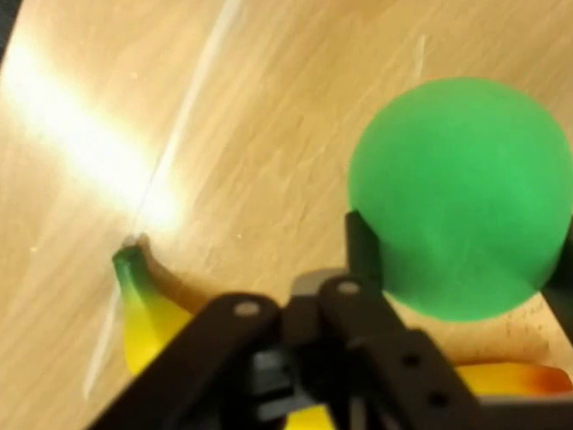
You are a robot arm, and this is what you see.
Looking at the green ball at (462, 182) and point (272, 381), the one further back is the green ball at (462, 182).
The direct distance between the green ball at (462, 182) and point (503, 31) works out to 8 cm.
Point (367, 30) has a depth from the camera of 20 cm.
The estimated depth of point (482, 104) from the camera is 14 cm.
Looking through the camera, point (330, 245) is about 24 cm away.
distance from point (367, 30) to point (272, 381) is roughly 13 cm
From the lens, point (398, 157) is about 14 cm away.
From where the picture was taken, point (441, 6) is about 19 cm away.
